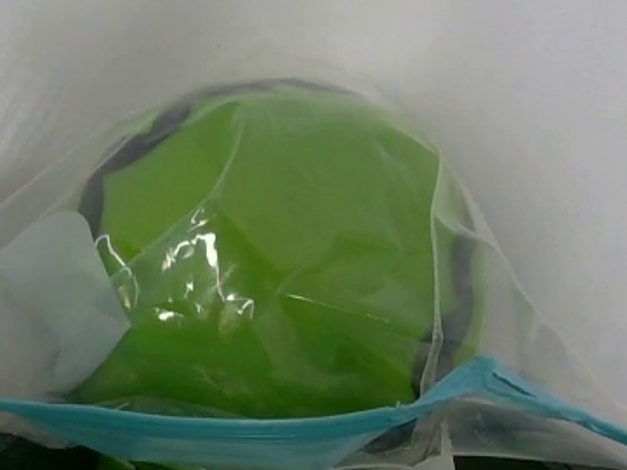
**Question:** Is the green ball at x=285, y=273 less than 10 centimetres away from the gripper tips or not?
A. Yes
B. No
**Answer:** A

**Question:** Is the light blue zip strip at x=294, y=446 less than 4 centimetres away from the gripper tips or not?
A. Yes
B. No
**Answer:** B

